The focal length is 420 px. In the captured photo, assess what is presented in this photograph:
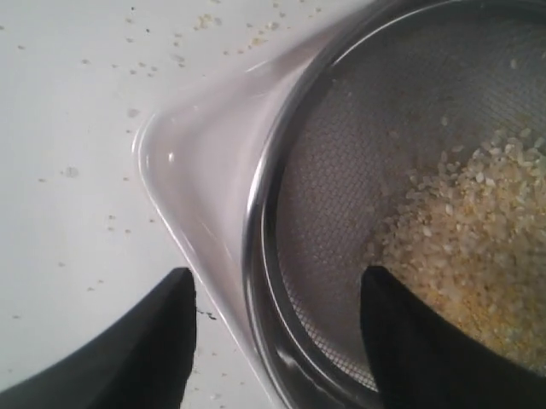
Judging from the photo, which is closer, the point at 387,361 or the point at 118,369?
the point at 118,369

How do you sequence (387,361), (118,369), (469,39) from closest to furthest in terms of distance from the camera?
(118,369) < (387,361) < (469,39)

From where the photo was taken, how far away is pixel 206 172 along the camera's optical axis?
19.1 centimetres

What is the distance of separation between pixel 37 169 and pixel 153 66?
6.8 centimetres

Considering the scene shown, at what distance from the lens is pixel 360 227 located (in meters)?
0.20

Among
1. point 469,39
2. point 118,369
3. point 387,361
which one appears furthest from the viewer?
point 469,39

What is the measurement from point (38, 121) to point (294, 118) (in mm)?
110

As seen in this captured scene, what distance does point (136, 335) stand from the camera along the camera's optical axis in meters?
0.08

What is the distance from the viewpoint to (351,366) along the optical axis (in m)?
0.21

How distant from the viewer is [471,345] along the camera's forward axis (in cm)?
7.8

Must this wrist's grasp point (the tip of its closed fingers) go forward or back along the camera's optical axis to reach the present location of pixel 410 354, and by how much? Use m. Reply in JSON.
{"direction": "back", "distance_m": 0.038}

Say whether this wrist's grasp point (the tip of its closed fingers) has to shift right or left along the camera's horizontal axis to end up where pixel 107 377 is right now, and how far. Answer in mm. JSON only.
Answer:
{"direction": "left", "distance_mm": 28}

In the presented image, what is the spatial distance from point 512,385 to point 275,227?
5.39 inches

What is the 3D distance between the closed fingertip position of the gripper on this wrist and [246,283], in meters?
0.08

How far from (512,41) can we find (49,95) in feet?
0.66

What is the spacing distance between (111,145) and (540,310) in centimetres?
20.2

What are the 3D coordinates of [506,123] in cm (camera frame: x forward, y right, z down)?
(19.2, 10.6, -2.8)

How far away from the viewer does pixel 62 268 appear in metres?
0.20

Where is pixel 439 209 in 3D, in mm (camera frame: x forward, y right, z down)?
(193, 77, 11)

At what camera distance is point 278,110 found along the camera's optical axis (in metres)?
0.19

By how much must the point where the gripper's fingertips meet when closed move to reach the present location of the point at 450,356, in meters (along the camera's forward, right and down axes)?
(-0.046, 0.029, -0.002)

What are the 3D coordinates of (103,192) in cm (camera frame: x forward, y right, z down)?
(19.0, -7.6, 0.3)

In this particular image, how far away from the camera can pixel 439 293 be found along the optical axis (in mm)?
192

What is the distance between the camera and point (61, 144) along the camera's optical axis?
0.18 metres

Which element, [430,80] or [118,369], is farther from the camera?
[430,80]

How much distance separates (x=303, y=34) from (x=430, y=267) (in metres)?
0.12
